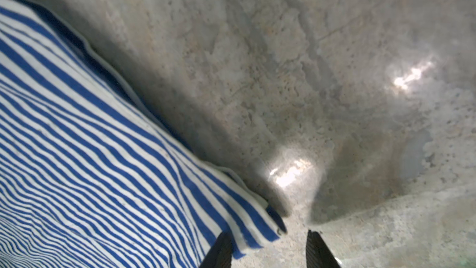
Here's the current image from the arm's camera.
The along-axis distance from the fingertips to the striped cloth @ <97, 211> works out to 4.0 centimeters.
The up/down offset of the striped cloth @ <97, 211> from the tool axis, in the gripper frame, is 2.5 centimeters down.
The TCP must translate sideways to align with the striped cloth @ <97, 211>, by 11.3 centimeters left.
